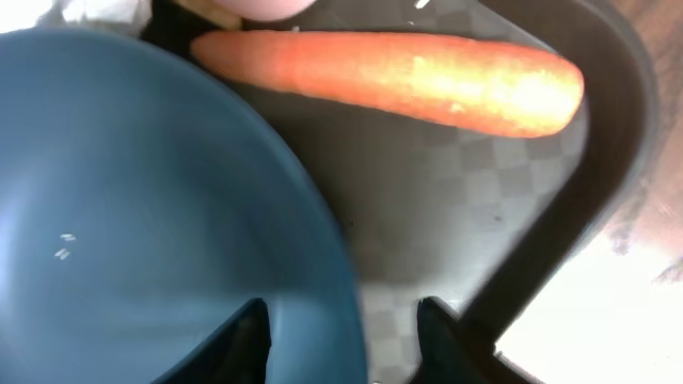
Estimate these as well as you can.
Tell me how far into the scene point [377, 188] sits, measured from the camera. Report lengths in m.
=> 0.140 metres.
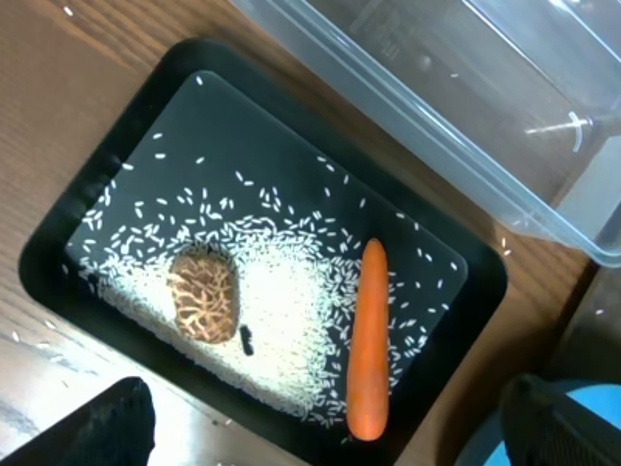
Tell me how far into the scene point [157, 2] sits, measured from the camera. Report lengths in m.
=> 0.331 metres.
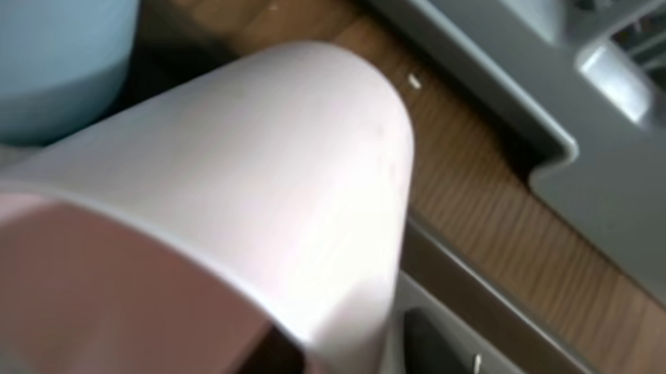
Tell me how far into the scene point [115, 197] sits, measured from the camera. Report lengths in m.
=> 0.068 metres.
